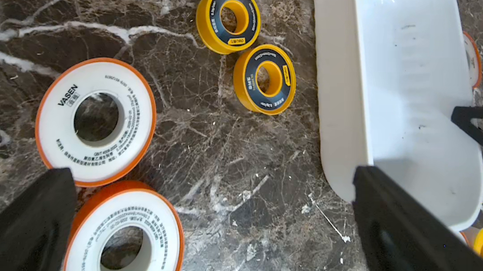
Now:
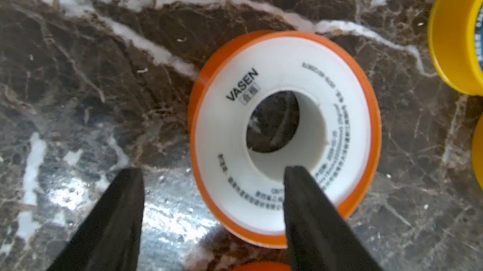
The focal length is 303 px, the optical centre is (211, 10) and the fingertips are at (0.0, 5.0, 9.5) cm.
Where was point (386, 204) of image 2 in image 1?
[189, 127]
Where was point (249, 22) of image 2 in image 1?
[85, 35]
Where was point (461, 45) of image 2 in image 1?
[206, 26]
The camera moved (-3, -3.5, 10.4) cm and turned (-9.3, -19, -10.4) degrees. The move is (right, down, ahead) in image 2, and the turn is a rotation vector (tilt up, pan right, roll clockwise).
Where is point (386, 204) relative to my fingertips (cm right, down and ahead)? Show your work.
In image 1: (189, 127)
Lens distortion: small
Corrected for the turn = (189, 127) rotated by (9.3, 19, 10.4) degrees = (273, 78)
Parallax in y = 78 - 204 = -126 px
Pixels from centre = 78 - 10 = 68 px
Depth = (focal length * move down - pixels from centre * move ahead) / parallax = (303 * (-3.5) - 68 * 10.4) / (-126) = (-1060.5 - 707.2) / (-126) = -1767.7 / (-126) = 14.0 cm
Right of the camera: about 8.1 cm
Down from the camera: about 8.4 cm
From the fingertips = (right, down, depth) - fingertips = (8.1, 8.4, 14.0) - (0.0, 5.0, 9.5) = (8.1, 3.4, 4.5) cm
If I closed now, would that point be between the fingertips? no
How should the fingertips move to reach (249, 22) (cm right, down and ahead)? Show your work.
In image 1: (85, 35)
Lens distortion: small
Corrected for the turn = (85, 35) rotated by (9.3, 19, 10.4) degrees = (194, -27)
Parallax in x = 194 - 249 = -55 px
Pixels from centre = 194 - 211 = -17 px
Depth = (focal length * move right - pixels from centre * move ahead) / parallax = (303 * (-3) - (-17) * 10.4) / (-55) = (-909 - (-176.8)) / (-55) = -732.2 / (-55) = 13.3 cm
Right of the camera = (x - centre x) * depth / focal length = (249 - 211) * 13.3 / 303 = 1.7 cm
Down from the camera = (y - centre y) * depth / focal length = (22 - 10) * 13.3 / 303 = 0.5 cm
From the fingertips = (right, down, depth) - fingertips = (1.7, 0.5, 13.3) - (0.0, 5.0, 9.5) = (1.7, -4.5, 3.8) cm
If I closed now, would that point be between the fingertips? no
